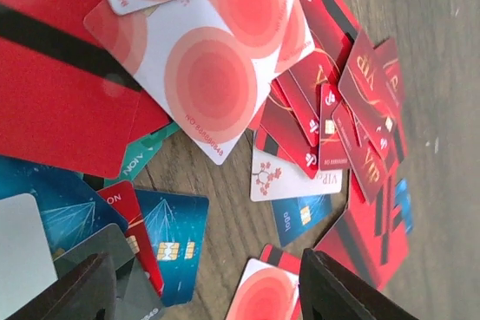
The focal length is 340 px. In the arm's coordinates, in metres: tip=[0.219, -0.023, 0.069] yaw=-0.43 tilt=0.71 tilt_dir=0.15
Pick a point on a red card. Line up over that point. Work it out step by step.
Red card: at (120, 195)
Going straight down, the gripper lands at: (130, 226)
Gap right in the image ≈ -0.004 m
Gap up in the image ≈ 0.014 m
Image right, in the arm's axes = (cos(yaw), sin(yaw)) = (cos(-0.43), sin(-0.43)) = (0.909, -0.417)
Image up, in the arm's axes = (-sin(yaw), cos(yaw)) = (0.417, 0.909)
Move = gap right · image right + gap up · image up = -0.004 · (0.909, -0.417) + 0.014 · (0.417, 0.909) = (0.002, 0.014) m
Target = tip + move = (0.219, -0.023) + (0.002, 0.014) = (0.221, -0.009) m
Distance to move = √(0.002² + 0.014²) = 0.014 m
Lined up already (within 0.02 m)? 0.014 < 0.02, so yes
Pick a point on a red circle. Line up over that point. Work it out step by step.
Red circle: at (211, 78)
Going straight down, the gripper lands at: (130, 226)
Gap right in the image ≈ 0.042 m
Gap up in the image ≈ 0.063 m
Image right, in the arm's axes = (cos(yaw), sin(yaw)) = (cos(-0.43), sin(-0.43)) = (0.909, -0.417)
Image up, in the arm's axes = (-sin(yaw), cos(yaw)) = (0.417, 0.909)
Move = gap right · image right + gap up · image up = 0.042 · (0.909, -0.417) + 0.063 · (0.417, 0.909) = (0.064, 0.040) m
Target = tip + move = (0.219, -0.023) + (0.064, 0.040) = (0.283, 0.017) m
Distance to move = √(0.064² + 0.040²) = 0.075 m
Lined up already (within 0.02 m)? 0.075 ≥ 0.02, so no
